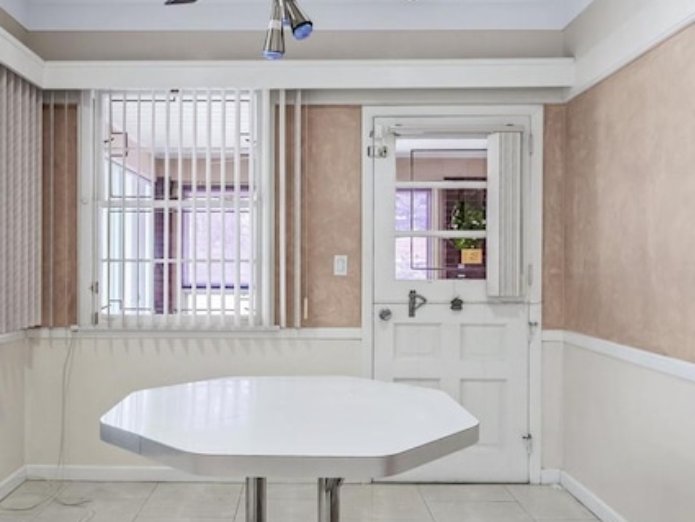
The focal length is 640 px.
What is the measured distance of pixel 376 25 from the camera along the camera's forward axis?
11.8 ft

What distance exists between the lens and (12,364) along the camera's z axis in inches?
127

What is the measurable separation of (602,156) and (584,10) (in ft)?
2.62

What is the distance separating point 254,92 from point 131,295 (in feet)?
4.23

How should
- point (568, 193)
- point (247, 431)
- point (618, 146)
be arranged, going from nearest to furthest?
point (247, 431)
point (618, 146)
point (568, 193)

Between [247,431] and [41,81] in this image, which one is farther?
[41,81]

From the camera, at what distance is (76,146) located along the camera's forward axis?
3.45m

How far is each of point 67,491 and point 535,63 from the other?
335cm

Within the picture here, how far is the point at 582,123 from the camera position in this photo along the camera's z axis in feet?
11.2

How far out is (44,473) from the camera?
3389 mm

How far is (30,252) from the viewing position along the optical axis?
3245mm

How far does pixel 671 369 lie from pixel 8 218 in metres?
3.00

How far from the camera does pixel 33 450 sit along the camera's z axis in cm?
340

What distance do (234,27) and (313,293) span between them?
1533 millimetres

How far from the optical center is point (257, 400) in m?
2.16

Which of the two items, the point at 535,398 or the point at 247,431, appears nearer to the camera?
the point at 247,431

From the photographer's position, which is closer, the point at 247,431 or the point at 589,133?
the point at 247,431

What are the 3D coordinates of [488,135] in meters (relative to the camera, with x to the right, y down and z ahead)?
(0.76, -0.69, 3.62)

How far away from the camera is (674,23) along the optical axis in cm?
257

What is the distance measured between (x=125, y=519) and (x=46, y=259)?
1.48m

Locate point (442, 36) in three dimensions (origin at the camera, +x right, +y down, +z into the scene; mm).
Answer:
(510, -1225, 3609)

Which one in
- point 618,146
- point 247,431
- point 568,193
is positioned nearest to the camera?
point 247,431

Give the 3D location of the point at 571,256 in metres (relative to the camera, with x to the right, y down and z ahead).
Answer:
(1.19, -0.02, 3.54)
